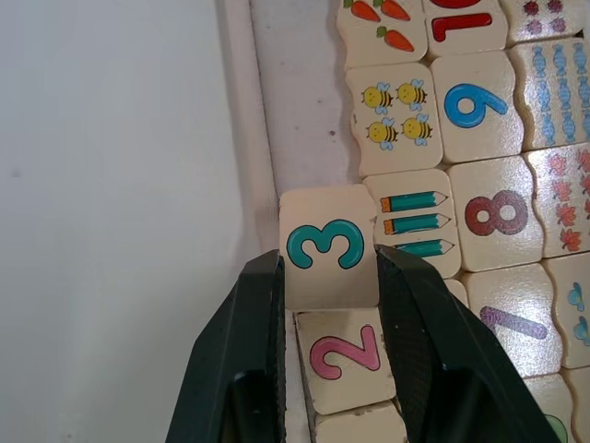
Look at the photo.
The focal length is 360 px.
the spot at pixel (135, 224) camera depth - 0.12 m
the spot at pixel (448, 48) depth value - 0.12 m
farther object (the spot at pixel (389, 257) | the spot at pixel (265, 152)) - the spot at pixel (265, 152)
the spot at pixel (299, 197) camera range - 0.10 m
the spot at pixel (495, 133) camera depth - 0.12 m
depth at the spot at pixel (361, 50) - 0.12 m
